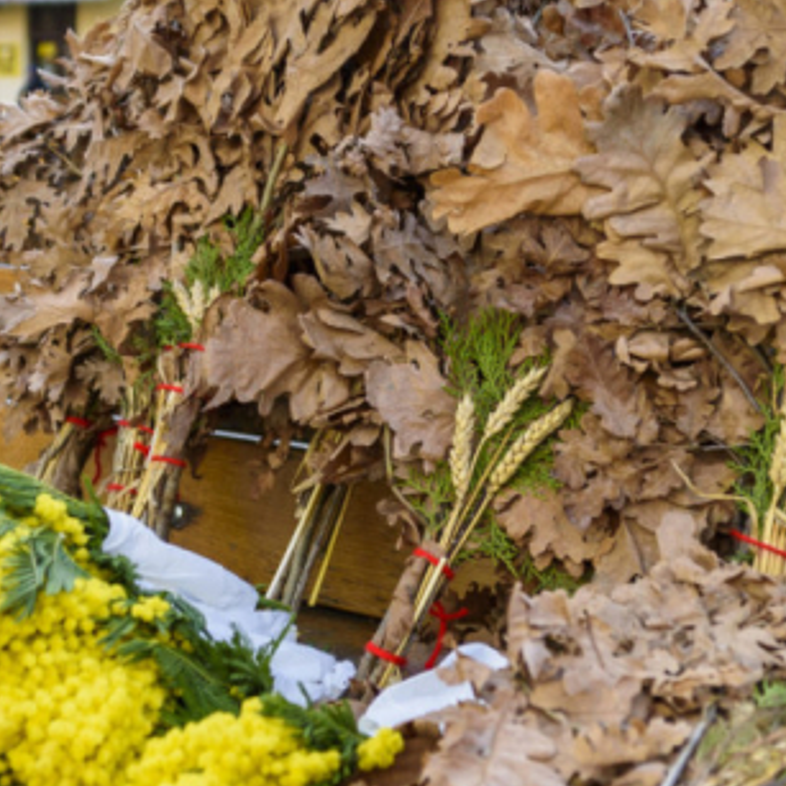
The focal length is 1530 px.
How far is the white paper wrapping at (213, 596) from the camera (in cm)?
211.9
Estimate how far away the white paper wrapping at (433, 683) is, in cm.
184.7
